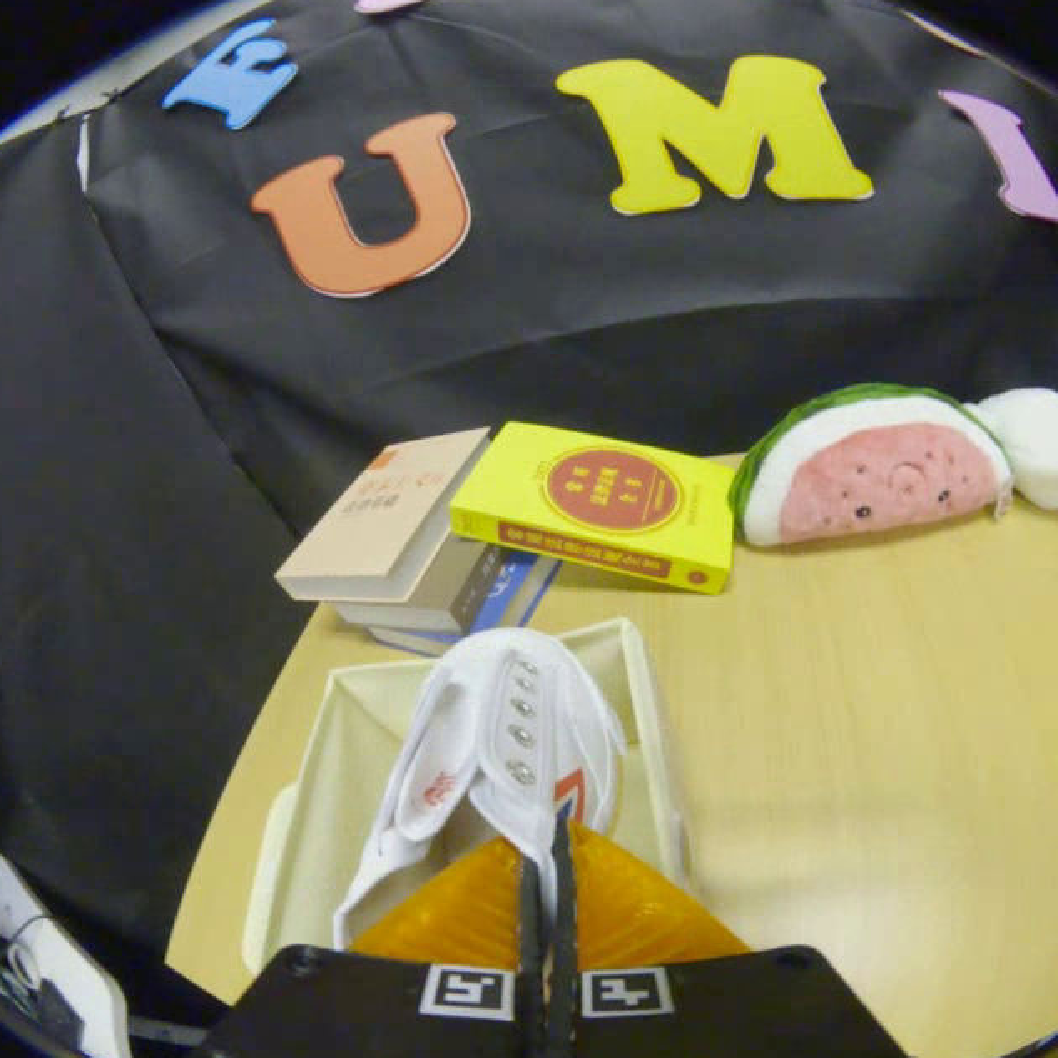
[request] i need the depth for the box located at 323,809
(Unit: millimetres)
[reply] 256 mm.
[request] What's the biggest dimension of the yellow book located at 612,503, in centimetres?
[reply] 25.4 cm.
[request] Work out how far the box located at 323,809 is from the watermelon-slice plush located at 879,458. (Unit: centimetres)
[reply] 52.0 cm.
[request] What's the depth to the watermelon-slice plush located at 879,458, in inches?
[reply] 16.0 in.
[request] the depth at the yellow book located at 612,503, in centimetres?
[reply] 48.5 cm.
